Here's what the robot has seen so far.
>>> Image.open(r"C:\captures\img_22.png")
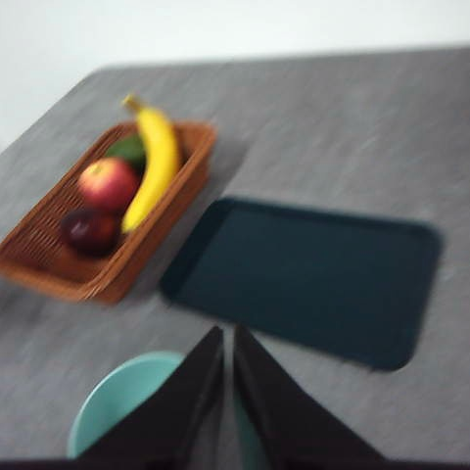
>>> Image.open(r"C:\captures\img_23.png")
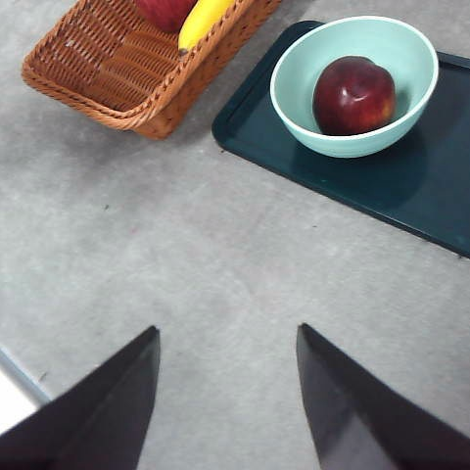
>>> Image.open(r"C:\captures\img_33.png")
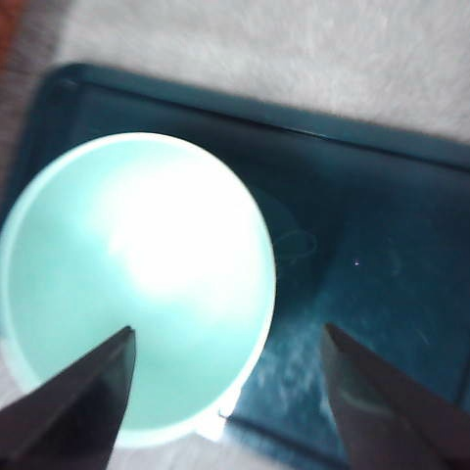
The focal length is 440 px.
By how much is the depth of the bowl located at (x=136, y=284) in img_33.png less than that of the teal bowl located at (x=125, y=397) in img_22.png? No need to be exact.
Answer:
15 centimeters
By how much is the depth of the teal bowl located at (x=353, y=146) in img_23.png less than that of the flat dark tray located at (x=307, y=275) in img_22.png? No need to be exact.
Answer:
13 centimeters
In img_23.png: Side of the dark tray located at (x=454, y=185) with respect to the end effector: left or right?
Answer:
right
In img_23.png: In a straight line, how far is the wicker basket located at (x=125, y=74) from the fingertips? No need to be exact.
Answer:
43 centimeters
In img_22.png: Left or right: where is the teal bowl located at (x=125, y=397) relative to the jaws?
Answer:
left
